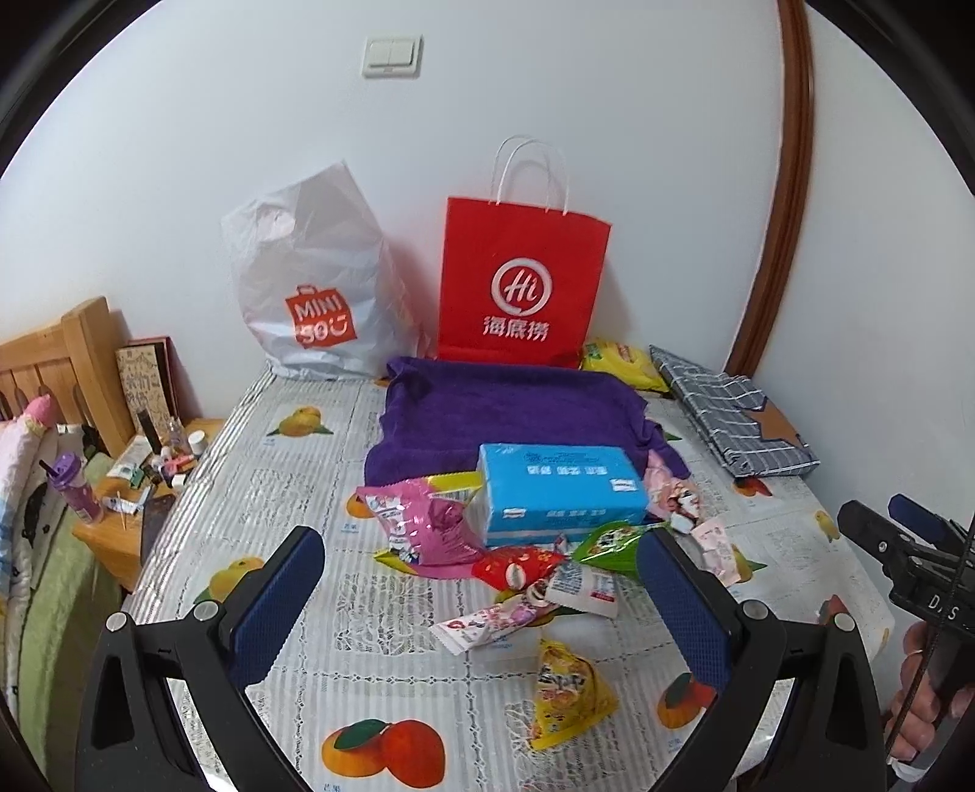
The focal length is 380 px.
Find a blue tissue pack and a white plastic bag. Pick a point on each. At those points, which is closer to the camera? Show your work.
Blue tissue pack: pixel (540, 493), depth ≈ 31.3 cm
White plastic bag: pixel (320, 287), depth ≈ 42.7 cm
Comparison: 31.3 < 42.7
Answer: blue tissue pack
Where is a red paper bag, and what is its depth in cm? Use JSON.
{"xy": [523, 270], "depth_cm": 49.1}
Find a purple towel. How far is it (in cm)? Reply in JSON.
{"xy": [445, 408], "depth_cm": 50.1}
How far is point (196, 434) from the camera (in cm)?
53.5
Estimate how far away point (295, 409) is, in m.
0.461
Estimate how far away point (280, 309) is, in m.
0.453
